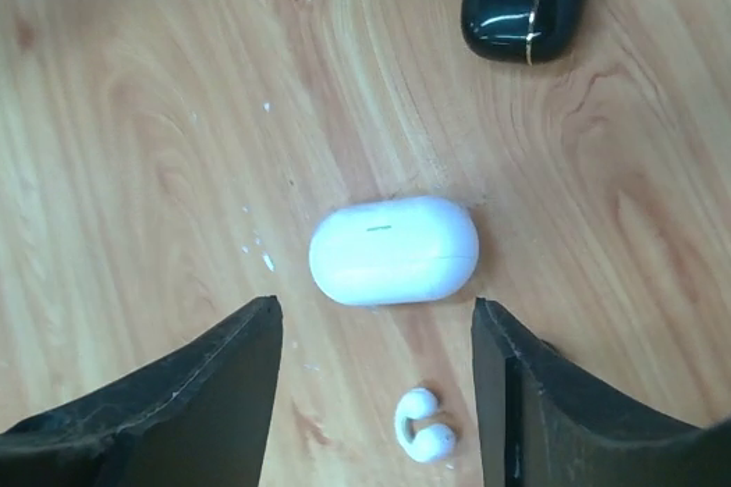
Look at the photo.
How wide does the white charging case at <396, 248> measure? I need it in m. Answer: About 0.038 m across.
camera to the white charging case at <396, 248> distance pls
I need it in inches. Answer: The camera is 8.7 in from the white charging case at <396, 248>.
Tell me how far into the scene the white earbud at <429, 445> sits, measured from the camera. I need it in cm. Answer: Estimated at 22.5 cm.
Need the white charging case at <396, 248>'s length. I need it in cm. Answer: Somewhere around 6.6 cm.
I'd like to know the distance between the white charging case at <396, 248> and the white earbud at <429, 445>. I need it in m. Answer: Estimated: 0.076 m.
